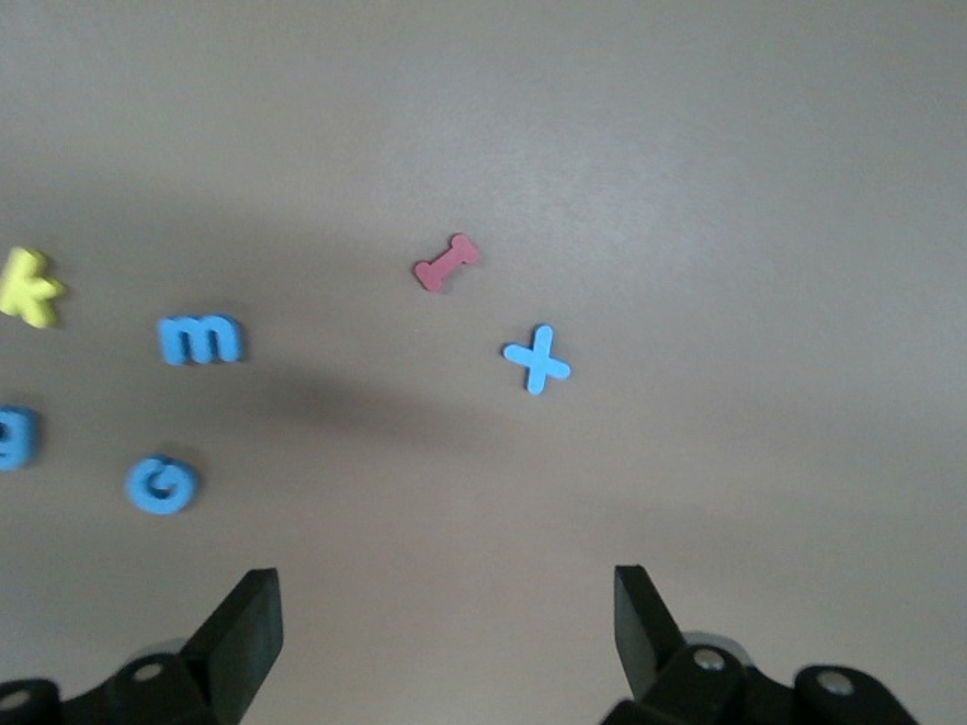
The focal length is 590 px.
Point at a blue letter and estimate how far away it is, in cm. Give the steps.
Pixel: (206, 339)
Opposite edges: (161, 341), (241, 338)
Size in pixels = √((241 - 161)² + (341 - 338)²) = 80 px
Physical size ≈ 4.1 cm
Distance = focal length · physical size / size in pixels = 590 · 4.1 / 80 = 30.2 cm
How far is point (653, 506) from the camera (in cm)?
36.9
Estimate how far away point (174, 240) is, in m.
0.312
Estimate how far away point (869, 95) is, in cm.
32.0
